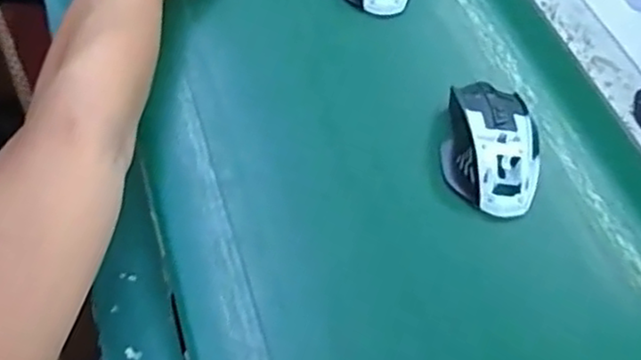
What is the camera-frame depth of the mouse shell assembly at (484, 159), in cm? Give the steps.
Opposite edges: (490, 84), (490, 216)
Actual span across the view ≈ 10.5 cm
Apparent span = 216 − 84 = 132 px
Focal length ≈ 680 px
Distance = focal length × actual span ÷ apparent span = 680 × 10.5 ÷ 132 = 54.1 cm
